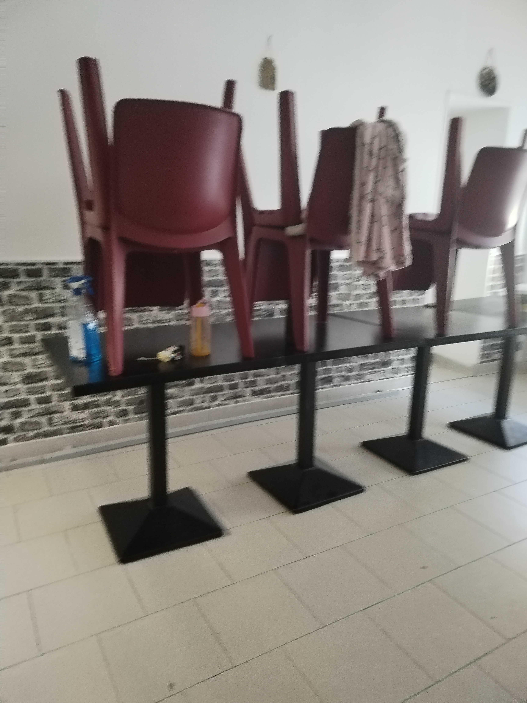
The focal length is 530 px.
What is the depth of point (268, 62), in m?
2.849
